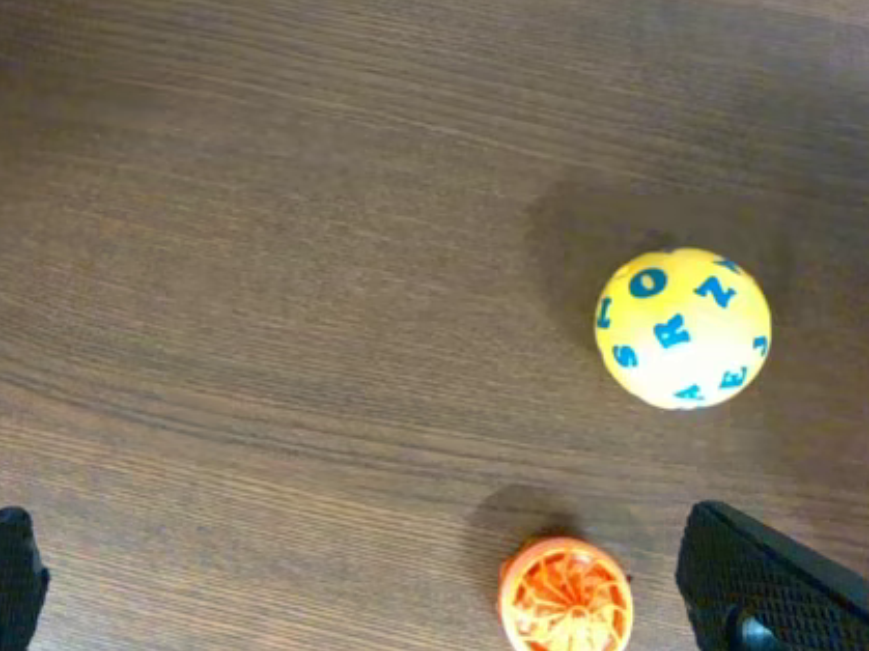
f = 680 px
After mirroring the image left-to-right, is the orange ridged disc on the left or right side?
left
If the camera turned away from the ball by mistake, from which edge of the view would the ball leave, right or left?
right
